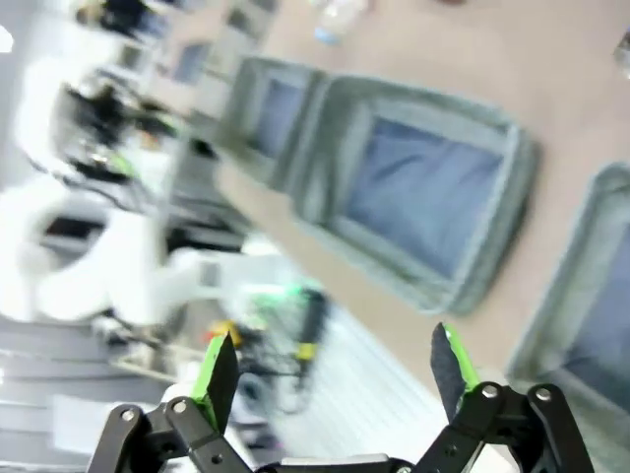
[INFO] pixel [556, 364] z-depth: 28.1 centimeters
[INFO] pixel [542, 304] z-depth: 24.5 centimeters
[INFO] pixel [608, 220] z-depth: 25.3 centimeters
[INFO] pixel [461, 287] z-depth: 32.0 centimeters
[INFO] pixel [127, 247] z-depth: 67.8 centimeters
[INFO] pixel [504, 304] z-depth: 34.6 centimeters
[INFO] pixel [150, 369] z distance from camera: 220.3 centimeters
[INFO] pixel [608, 220] / pixel [556, 364] distance: 14.7 centimeters
